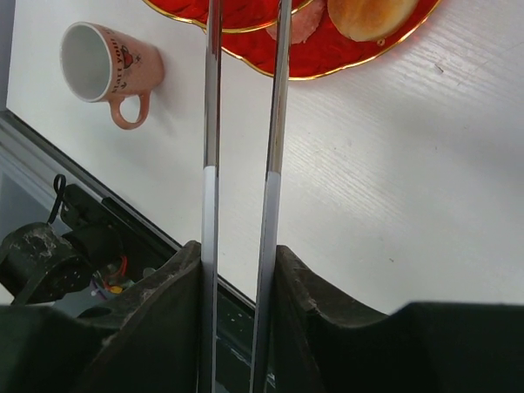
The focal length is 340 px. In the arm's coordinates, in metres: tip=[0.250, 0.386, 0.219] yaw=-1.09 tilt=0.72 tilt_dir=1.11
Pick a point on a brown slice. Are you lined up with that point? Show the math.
Brown slice: pixel (362, 21)
Going straight down, the gripper lands at: (339, 168)
Offset right in the picture ~ 0.016 m
Offset up in the picture ~ 0.116 m
Picture right, in the arm's axes = (cos(yaw), sin(yaw)) = (cos(-1.09), sin(-1.09)) = (0.462, -0.887)
Picture up, in the arm's axes = (-sin(yaw), cos(yaw)) = (0.887, 0.462)
Move = offset right * picture right + offset up * picture up = 0.016 * (0.462, -0.887) + 0.116 * (0.887, 0.462) = (0.110, 0.039) m
New position = tip + move = (0.250, 0.386) + (0.110, 0.039) = (0.360, 0.425) m
Distance to move = sqrt(0.110**2 + 0.039**2) = 0.117 m
Lined up (within 0.02 m)? 0.117 >= 0.02, so no
